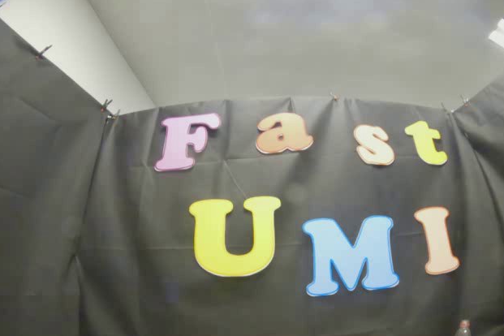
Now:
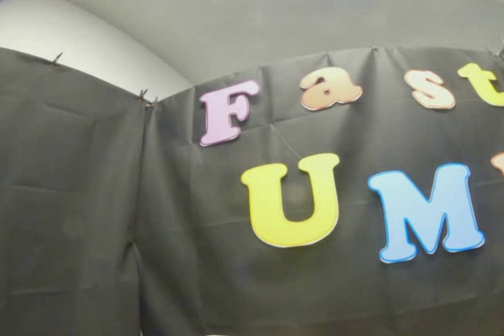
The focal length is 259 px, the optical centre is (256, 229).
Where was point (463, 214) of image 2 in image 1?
[382, 259]
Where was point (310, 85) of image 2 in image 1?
[267, 128]
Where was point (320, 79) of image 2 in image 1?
[277, 124]
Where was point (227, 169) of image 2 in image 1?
[177, 197]
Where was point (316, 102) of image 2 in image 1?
[269, 146]
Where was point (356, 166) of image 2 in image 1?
[294, 211]
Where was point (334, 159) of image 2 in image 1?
[276, 202]
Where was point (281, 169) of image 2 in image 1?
[227, 205]
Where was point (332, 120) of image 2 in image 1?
[280, 165]
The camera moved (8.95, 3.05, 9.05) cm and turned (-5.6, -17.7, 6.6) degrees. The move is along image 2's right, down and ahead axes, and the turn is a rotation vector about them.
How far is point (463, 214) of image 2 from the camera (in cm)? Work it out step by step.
Same point in image 1: (382, 259)
Lens distortion: too large to triangulate
Estimated depth ≈ 66.7 cm
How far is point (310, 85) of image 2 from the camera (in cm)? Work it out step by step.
Same point in image 1: (267, 128)
Lens distortion: too large to triangulate
Estimated depth ≈ 93.7 cm
